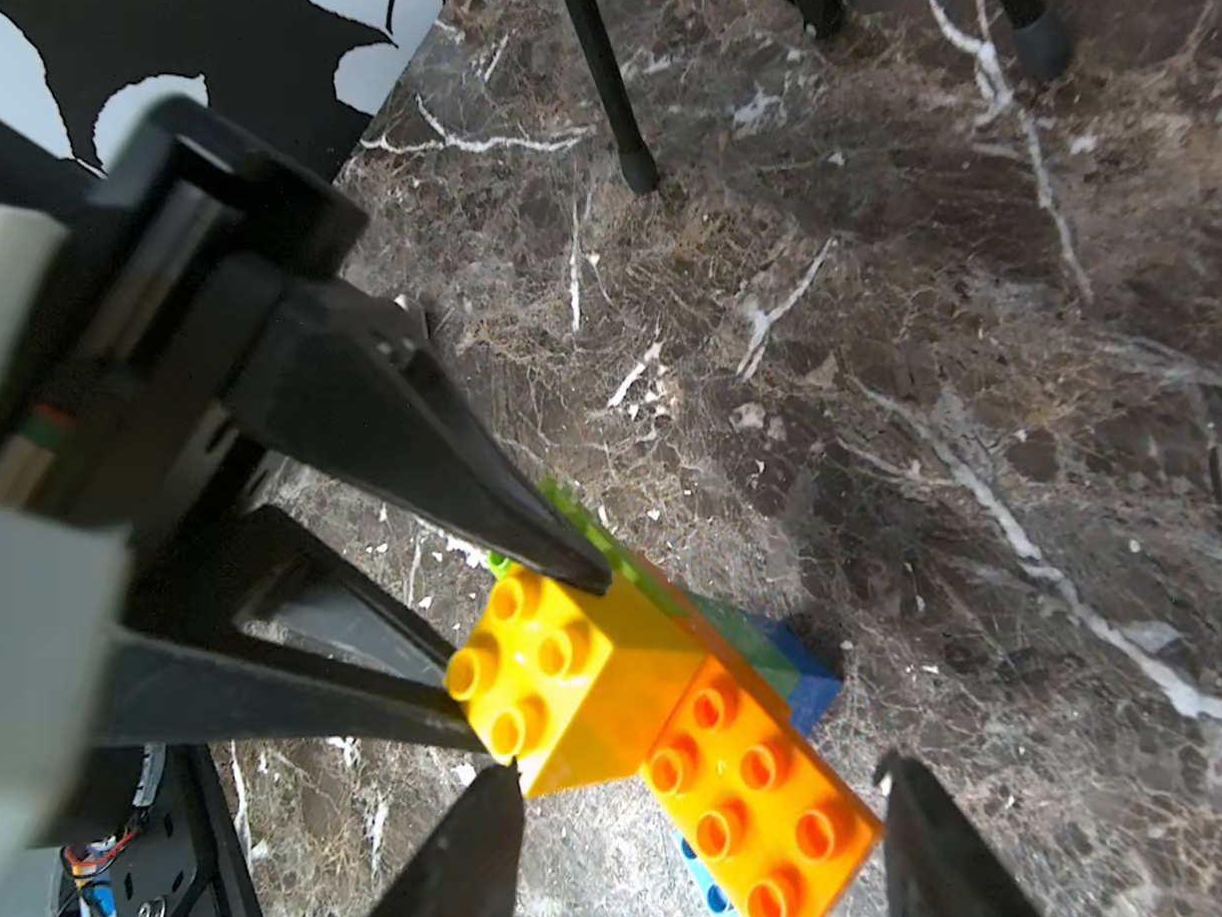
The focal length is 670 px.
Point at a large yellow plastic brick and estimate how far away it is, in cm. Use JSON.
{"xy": [569, 675], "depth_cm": 12.7}
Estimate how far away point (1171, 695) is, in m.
0.191
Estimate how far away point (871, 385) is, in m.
0.270
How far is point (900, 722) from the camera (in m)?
0.224
